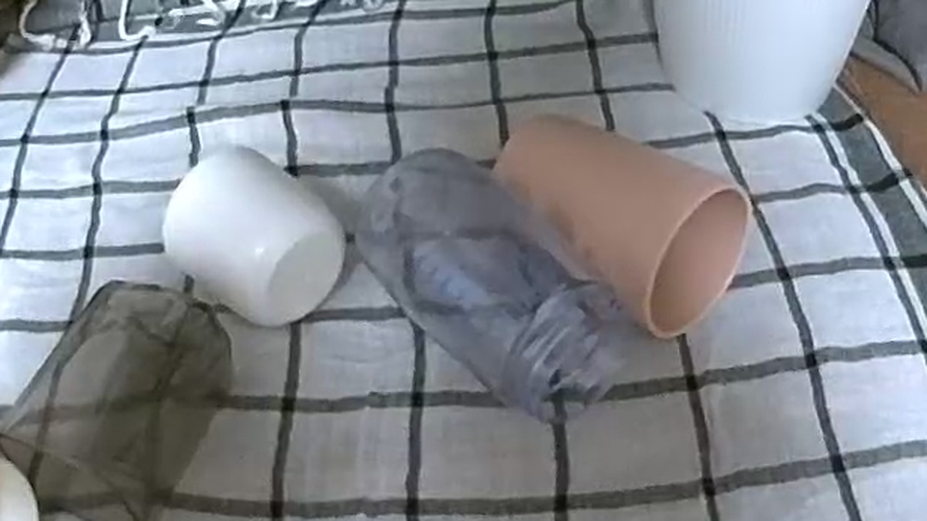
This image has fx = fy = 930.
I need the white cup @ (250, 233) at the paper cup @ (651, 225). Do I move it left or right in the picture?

Right.

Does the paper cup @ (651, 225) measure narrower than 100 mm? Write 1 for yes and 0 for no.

1

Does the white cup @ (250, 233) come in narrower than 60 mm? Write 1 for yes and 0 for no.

0

